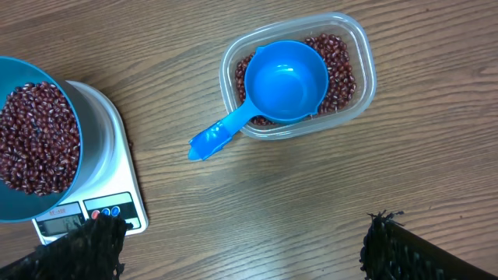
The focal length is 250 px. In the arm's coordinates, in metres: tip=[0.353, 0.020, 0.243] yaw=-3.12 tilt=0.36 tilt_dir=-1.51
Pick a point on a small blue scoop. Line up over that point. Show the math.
Small blue scoop: pixel (285, 81)
Spot straight below the gripper: (250, 151)
Error right in the image ≈ 0.042 m
Error up in the image ≈ 0.089 m
Image right, in the arm's axes = (cos(yaw), sin(yaw)) = (cos(-3.12), sin(-3.12)) = (-1.000, -0.022)
Image up, in the arm's axes = (-sin(yaw), cos(yaw)) = (0.022, -1.000)
Move = error right · image right + error up · image up = 0.042 · (-1.000, -0.022) + 0.089 · (0.022, -1.000) = (-0.040, -0.090) m
Target = tip + move = (0.353, 0.020) + (-0.040, -0.090) = (0.313, -0.070) m
Length of the move = √((-0.040)² + (-0.090)²) = 0.098 m
Lined up before moving (within 0.02 m)? 0.098 ≥ 0.02, so no
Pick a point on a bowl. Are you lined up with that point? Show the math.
Bowl: pixel (336, 23)
Spot straight below the gripper: (250, 151)
Error right in the image ≈ 0.089 m
Error up in the image ≈ 0.144 m
Image right, in the arm's axes = (cos(yaw), sin(yaw)) = (cos(-3.12), sin(-3.12)) = (-1.000, -0.022)
Image up, in the arm's axes = (-sin(yaw), cos(yaw)) = (0.022, -1.000)
Move = error right · image right + error up · image up = 0.089 · (-1.000, -0.022) + 0.144 · (0.022, -1.000) = (-0.086, -0.146) m
Target = tip + move = (0.353, 0.020) + (-0.086, -0.146) = (0.267, -0.126) m
Length of the move = √((-0.086)² + (-0.146)²) = 0.169 m
Lined up (within 0.02 m)? 0.169 ≥ 0.02, so no
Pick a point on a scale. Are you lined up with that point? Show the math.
Scale: pixel (106, 195)
Spot straight below the gripper: (250, 151)
Error right in the image ≈ -0.193 m
Error up in the image ≈ -0.059 m
Image right, in the arm's axes = (cos(yaw), sin(yaw)) = (cos(-3.12), sin(-3.12)) = (-1.000, -0.022)
Image up, in the arm's axes = (-sin(yaw), cos(yaw)) = (0.022, -1.000)
Move = error right · image right + error up · image up = -0.193 · (-1.000, -0.022) + (-0.059) · (0.022, -1.000) = (0.192, 0.063) m
Target = tip + move = (0.353, 0.020) + (0.192, 0.063) = (0.545, 0.083) m
Length of the move = √(0.192² + 0.063²) = 0.202 m
Lined up (within 0.02 m)? 0.202 ≥ 0.02, so no
